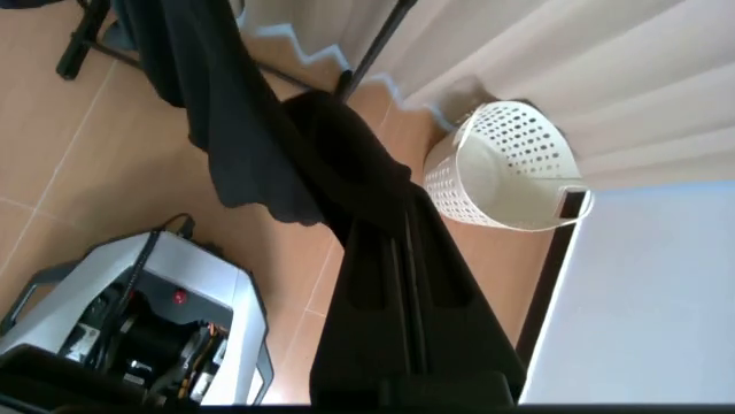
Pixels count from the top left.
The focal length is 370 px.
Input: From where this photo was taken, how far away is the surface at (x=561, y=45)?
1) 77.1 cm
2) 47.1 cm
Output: 1
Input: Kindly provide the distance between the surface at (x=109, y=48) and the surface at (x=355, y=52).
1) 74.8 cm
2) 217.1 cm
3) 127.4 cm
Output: 1
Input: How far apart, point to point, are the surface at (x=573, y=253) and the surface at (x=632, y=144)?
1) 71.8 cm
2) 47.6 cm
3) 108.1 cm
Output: 2
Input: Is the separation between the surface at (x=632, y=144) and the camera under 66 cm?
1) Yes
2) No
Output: 2
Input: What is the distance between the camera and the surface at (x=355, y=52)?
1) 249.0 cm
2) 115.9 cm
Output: 2
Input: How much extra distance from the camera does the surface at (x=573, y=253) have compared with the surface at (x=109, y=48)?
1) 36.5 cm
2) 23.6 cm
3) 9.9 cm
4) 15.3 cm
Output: 2
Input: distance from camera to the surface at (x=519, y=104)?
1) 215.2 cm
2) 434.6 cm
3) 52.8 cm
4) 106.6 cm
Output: 4
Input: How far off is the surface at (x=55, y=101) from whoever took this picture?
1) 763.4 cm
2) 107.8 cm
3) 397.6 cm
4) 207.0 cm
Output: 2
